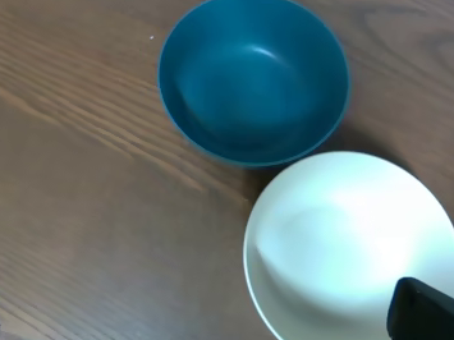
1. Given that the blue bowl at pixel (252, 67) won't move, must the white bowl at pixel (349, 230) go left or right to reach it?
left
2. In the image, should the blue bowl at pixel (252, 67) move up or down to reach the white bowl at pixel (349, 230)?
down
